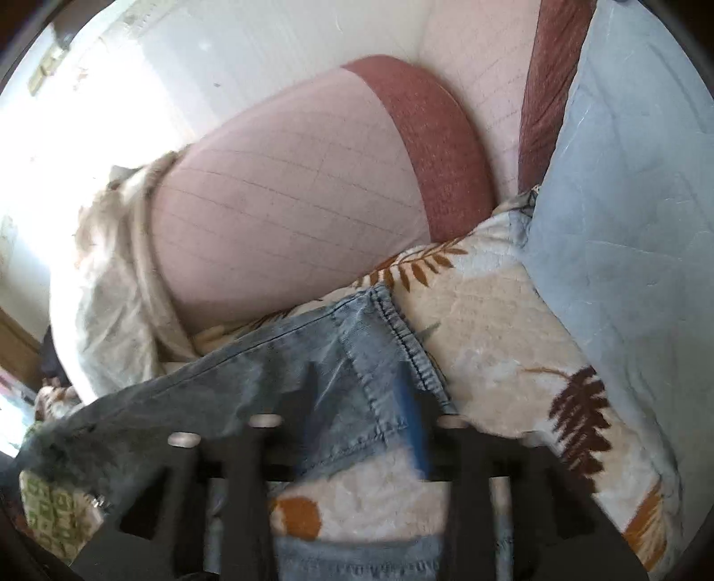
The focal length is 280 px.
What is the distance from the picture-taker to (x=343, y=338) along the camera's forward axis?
266mm

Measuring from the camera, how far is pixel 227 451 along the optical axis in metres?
0.064

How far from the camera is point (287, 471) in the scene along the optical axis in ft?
0.218

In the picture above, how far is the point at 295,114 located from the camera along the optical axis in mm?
233

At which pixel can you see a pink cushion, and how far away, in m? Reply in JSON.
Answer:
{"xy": [286, 215], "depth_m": 0.255}

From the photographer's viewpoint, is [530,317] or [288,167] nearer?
[530,317]

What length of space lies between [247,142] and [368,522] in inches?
14.37

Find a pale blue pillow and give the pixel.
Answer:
(625, 179)

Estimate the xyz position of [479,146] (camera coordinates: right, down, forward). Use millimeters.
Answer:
(130, -159, 234)

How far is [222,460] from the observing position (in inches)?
2.45

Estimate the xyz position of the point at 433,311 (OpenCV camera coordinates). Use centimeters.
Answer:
(7.2, 1.2, 24.2)

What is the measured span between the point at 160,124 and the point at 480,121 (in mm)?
542

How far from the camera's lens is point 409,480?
0.167 metres

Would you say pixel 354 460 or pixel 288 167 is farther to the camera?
pixel 288 167

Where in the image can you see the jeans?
[313,358]

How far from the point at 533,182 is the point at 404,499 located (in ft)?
1.064

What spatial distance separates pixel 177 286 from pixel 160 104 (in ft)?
1.236

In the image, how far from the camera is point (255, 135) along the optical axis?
241 millimetres

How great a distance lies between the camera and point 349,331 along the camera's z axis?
0.268 meters

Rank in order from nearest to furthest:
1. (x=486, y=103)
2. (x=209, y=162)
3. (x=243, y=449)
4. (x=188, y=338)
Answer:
(x=243, y=449)
(x=486, y=103)
(x=209, y=162)
(x=188, y=338)
